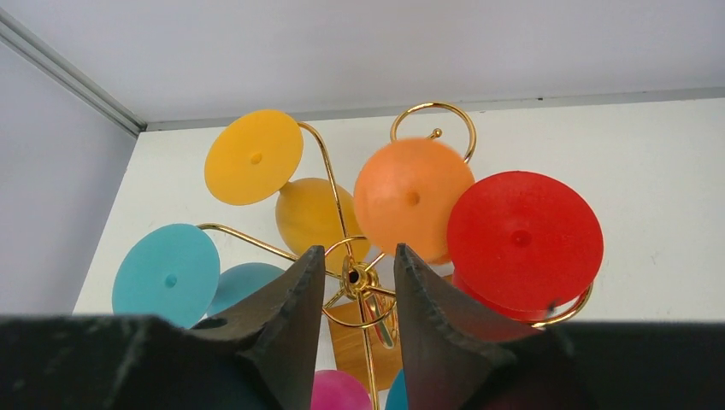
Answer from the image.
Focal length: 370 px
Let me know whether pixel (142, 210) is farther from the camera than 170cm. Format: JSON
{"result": false}
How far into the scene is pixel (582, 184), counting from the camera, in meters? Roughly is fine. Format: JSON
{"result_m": 0.55}
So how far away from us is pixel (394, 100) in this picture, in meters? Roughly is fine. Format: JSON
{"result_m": 0.67}
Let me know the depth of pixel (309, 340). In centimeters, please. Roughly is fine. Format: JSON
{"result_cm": 11}
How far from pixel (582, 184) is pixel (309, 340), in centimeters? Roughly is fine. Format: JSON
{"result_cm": 57}
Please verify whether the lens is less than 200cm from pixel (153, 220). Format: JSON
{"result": true}
